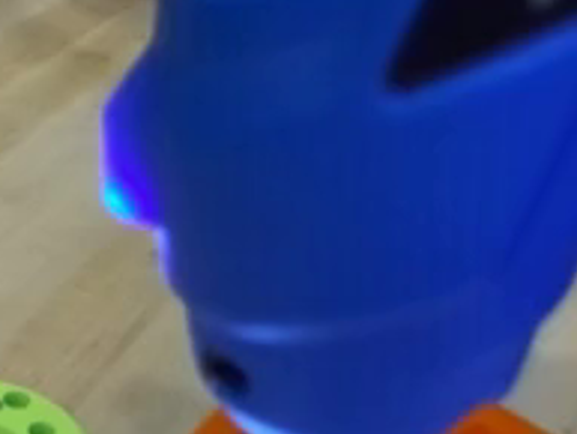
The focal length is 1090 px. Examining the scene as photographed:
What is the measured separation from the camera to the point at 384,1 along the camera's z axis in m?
0.078

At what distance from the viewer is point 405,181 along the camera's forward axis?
0.083m

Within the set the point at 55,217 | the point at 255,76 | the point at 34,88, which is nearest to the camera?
the point at 255,76

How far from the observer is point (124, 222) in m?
0.541

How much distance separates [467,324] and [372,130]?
2.0cm

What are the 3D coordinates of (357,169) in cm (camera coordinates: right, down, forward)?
(0.5, -0.3, 8.3)

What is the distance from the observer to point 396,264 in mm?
87

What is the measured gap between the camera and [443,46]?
0.079 metres

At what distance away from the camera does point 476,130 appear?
0.082 m

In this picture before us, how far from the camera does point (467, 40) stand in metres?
0.079

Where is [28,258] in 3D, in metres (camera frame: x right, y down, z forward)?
(-0.120, 0.019, 0.494)

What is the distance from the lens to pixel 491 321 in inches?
3.67

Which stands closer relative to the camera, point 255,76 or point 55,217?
point 255,76

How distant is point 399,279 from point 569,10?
2.3 centimetres

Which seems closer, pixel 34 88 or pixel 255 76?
pixel 255 76

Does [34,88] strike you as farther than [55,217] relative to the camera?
Yes

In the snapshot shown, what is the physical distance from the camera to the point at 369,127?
3.19 inches

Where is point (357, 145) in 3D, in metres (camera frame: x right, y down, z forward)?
(0.005, -0.005, 0.082)

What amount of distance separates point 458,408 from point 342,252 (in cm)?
2.2

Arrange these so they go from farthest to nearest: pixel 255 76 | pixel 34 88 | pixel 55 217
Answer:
pixel 34 88, pixel 55 217, pixel 255 76

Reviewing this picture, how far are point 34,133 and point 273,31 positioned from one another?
0.541m
